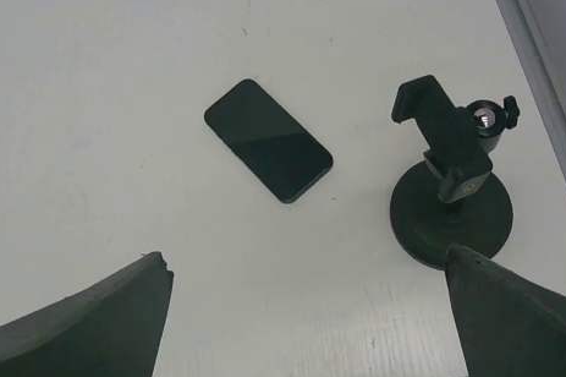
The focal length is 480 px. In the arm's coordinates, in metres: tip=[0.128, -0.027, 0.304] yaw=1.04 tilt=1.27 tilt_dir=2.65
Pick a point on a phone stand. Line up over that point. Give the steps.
Phone stand: at (449, 200)
Going straight down, the gripper lands at: (347, 344)
Gap right in the image ≈ 0.072 m
Gap up in the image ≈ 0.070 m
Image right, in the arm's axes = (cos(yaw), sin(yaw)) = (cos(1.04), sin(1.04)) = (0.506, 0.862)
Image up, in the arm's axes = (-sin(yaw), cos(yaw)) = (-0.862, 0.506)
Move = gap right × image right + gap up × image up = 0.072 × (0.506, 0.862) + 0.070 × (-0.862, 0.506) = (-0.024, 0.097) m
Target = tip + move = (0.128, -0.027) + (-0.024, 0.097) = (0.104, 0.070) m
Distance to move = √((-0.024)² + 0.097²) = 0.100 m
Lined up to begin with (within 0.02 m)? 0.100 ≥ 0.02, so no
